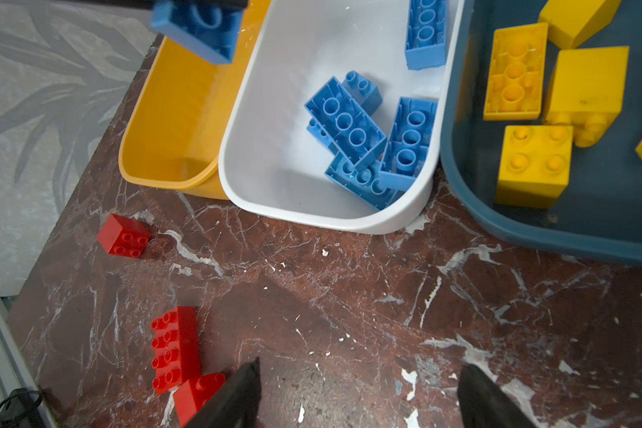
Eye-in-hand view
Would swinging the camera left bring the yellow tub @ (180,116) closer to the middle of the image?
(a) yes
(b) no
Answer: (a)
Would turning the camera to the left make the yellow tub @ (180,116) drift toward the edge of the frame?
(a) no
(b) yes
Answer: (a)
